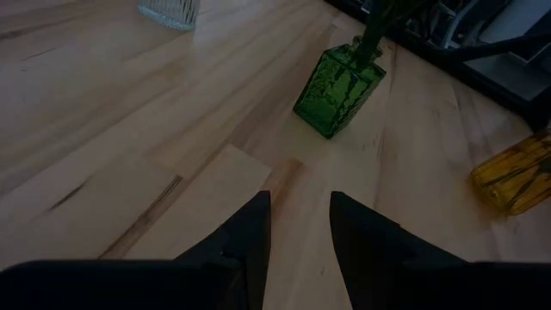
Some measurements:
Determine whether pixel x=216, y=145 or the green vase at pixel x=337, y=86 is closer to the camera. pixel x=216, y=145
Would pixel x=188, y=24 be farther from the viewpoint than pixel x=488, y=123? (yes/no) no
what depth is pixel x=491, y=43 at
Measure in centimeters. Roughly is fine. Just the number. 59
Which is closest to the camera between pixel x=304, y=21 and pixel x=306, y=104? pixel x=306, y=104
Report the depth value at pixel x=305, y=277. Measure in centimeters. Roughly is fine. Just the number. 18
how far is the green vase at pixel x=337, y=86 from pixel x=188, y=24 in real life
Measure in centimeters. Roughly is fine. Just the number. 19
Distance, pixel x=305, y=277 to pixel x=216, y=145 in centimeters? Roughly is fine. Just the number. 12
